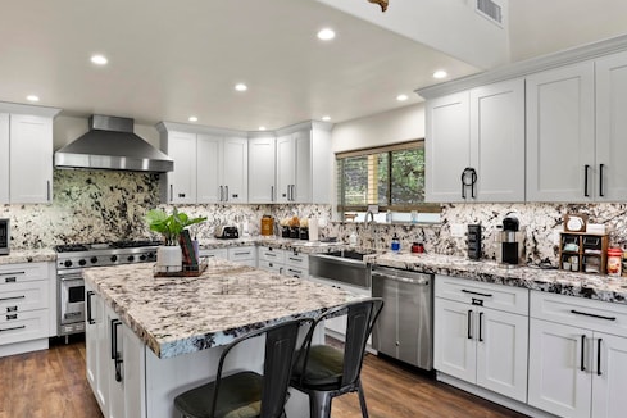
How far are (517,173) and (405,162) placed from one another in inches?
56.4

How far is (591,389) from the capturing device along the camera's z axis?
8.08 feet

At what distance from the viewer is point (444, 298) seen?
3213mm

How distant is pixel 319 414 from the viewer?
176 centimetres

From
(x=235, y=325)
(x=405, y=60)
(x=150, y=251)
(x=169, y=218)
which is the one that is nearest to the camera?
(x=235, y=325)

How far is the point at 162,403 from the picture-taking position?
1.69 metres

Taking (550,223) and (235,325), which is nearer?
(235,325)

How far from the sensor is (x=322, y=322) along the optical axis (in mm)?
2410

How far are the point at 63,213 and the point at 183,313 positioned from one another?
12.4 ft

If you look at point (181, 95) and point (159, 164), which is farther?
point (159, 164)

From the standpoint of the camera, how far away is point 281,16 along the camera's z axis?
225 centimetres

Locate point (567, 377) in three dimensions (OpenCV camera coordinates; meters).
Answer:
(1.57, 1.05, 2.56)

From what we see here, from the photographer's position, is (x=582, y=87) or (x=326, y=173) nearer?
(x=582, y=87)

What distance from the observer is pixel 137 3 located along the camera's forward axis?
2.06 metres

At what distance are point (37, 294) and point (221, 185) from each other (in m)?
2.55

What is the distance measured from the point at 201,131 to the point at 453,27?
351 cm

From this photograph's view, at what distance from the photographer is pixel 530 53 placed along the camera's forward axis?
11.2ft

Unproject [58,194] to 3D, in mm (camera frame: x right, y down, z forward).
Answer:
(-3042, -176, 4540)

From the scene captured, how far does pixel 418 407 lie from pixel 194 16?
2970 millimetres

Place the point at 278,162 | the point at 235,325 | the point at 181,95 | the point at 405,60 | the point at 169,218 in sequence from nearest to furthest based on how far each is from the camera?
the point at 235,325
the point at 169,218
the point at 405,60
the point at 181,95
the point at 278,162

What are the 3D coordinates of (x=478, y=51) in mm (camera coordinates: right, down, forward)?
(1262, -1207, 3143)

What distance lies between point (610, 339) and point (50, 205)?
530 centimetres

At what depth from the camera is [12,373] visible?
326cm
